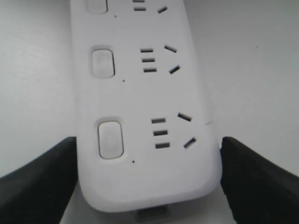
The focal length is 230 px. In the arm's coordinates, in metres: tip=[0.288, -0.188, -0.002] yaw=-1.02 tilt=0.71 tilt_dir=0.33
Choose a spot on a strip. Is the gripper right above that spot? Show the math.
Strip: at (145, 93)
Where the gripper would land: (151, 162)
Offset right in the picture ≈ -0.006 m
Offset up in the picture ≈ 0.034 m
Picture right, in the arm's axes = (cos(yaw), sin(yaw)) = (cos(-1.02), sin(-1.02)) = (0.523, -0.852)
Picture up, in the arm's axes = (-sin(yaw), cos(yaw)) = (0.852, 0.523)
Move = offset right * picture right + offset up * picture up = -0.006 * (0.523, -0.852) + 0.034 * (0.852, 0.523) = (0.026, 0.023) m
New position = tip + move = (0.288, -0.188) + (0.026, 0.023) = (0.314, -0.165) m
Length of the move = sqrt(0.026^2 + 0.023^2) = 0.035 m
Lined up (within 0.02 m)? 0.035 >= 0.02, so no
